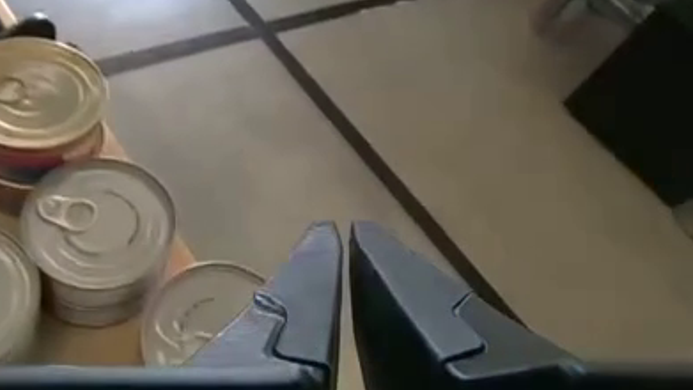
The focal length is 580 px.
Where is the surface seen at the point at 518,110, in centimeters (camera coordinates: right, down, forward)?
(75.1, -37.3, 256.6)

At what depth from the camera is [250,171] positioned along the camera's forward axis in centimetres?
181.9

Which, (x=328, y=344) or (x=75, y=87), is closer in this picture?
(x=328, y=344)

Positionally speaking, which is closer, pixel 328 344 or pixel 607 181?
pixel 328 344

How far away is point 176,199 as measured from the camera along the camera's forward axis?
164.8 cm

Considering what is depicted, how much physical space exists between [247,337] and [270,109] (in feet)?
6.527

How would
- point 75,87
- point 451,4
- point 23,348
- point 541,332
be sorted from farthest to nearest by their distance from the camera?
point 451,4
point 541,332
point 75,87
point 23,348

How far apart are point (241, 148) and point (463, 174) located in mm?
850

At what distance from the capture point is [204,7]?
7.234ft

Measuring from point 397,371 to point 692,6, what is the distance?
2.686 metres

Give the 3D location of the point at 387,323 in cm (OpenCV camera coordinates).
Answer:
(0.5, 1.7, 8.0)

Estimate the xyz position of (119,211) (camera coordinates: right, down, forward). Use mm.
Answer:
(-136, 10, 336)

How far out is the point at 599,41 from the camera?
3244 mm

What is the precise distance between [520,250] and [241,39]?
4.224ft

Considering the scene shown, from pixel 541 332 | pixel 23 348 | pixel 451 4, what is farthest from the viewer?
pixel 451 4

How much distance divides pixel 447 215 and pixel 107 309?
5.854 feet

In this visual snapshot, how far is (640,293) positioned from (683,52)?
93.5 cm

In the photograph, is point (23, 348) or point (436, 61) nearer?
point (23, 348)

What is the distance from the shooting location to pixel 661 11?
7.425 ft

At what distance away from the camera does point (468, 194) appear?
2.143 m

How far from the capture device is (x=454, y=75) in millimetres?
2544

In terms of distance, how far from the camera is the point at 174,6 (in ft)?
7.045

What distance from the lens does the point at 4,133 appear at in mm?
318
